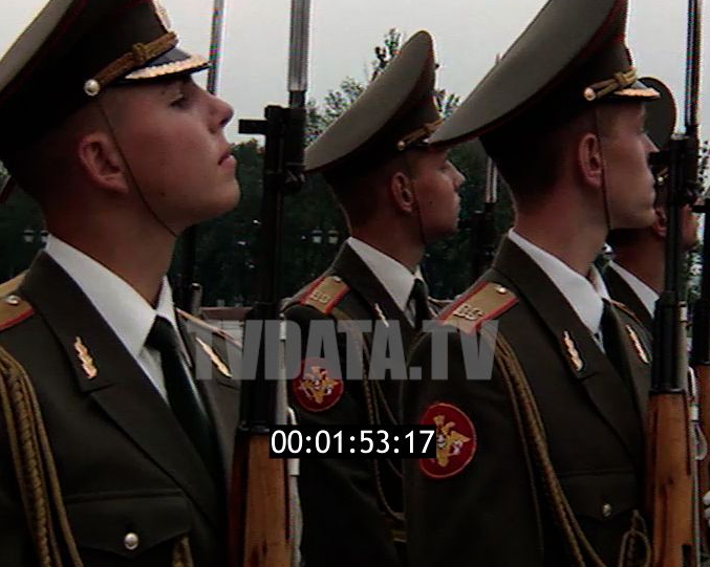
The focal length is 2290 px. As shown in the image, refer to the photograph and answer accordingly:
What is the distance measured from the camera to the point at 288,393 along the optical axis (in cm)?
1027

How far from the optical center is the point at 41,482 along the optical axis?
4930 millimetres

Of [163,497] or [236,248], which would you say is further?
[236,248]

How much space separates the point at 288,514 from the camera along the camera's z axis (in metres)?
5.38

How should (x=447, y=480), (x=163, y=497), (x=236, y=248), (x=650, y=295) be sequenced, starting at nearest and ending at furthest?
(x=163, y=497) < (x=447, y=480) < (x=650, y=295) < (x=236, y=248)

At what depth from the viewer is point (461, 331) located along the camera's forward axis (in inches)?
259

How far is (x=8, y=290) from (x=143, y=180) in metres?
0.43

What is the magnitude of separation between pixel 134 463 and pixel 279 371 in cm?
48

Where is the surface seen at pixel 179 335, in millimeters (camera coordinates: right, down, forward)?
(-462, 138, 6050)

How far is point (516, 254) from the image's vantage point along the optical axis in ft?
23.1

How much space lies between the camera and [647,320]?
37.3 ft

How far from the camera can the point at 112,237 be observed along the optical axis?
18.8 ft

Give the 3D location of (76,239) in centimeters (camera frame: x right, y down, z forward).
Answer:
(-70, -11, 573)

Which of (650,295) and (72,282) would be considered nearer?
(72,282)

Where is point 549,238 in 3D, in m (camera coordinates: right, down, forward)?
(0.59, -0.14, 7.01)

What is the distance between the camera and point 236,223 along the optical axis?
21.3 metres

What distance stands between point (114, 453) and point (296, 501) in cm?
61

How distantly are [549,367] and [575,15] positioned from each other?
1150 millimetres

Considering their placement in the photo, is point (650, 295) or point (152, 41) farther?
point (650, 295)

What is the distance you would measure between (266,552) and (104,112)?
1248 millimetres

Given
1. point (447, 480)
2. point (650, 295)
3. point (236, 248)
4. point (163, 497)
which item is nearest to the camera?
point (163, 497)

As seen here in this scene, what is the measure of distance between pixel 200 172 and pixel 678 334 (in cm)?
170

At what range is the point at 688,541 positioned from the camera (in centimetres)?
628
